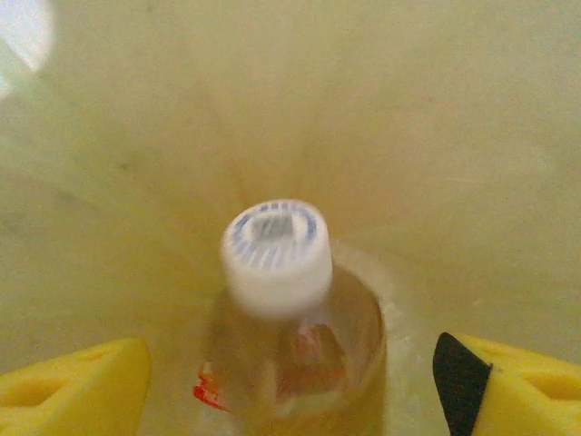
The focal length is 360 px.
At what distance from the camera does the spot at pixel 71,376 appear in cm? No need to be exact. Number only. Answer: 7
At what distance from the camera does the spot at pixel 496,410 appear in cm? No need to be exact. Number only. Answer: 7
At what distance from the camera does the spot at pixel 111,405 appear in cm? No need to be exact. Number only. Answer: 8
At what distance from the camera does the spot at pixel 82,360 appear in cm? No need to be exact. Number only. Answer: 8
At what distance from the camera does the spot at pixel 484,355 appear in cm? No need to be exact. Number only. Answer: 7
At what distance from the camera does the spot at pixel 73,403 appear in cm? No need to be exact. Number only. Answer: 6
Looking at this photo, what's the depth of the spot at pixel 463,371 in cm? No need to be exact. Number only. Answer: 8
How far are the spot at pixel 111,405 and the spot at pixel 82,360 from each other in cm? No need to be exact. Number only. Answer: 1
